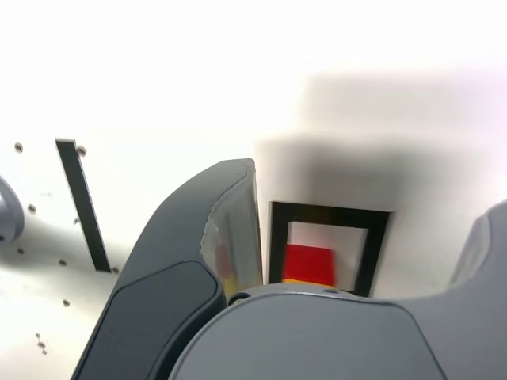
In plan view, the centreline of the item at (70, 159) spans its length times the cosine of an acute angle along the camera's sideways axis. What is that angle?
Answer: 90°
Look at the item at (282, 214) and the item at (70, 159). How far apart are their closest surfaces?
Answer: 17.2 cm
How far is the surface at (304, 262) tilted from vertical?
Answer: 8°
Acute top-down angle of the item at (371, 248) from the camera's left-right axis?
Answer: 88°
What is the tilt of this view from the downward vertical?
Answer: 29°
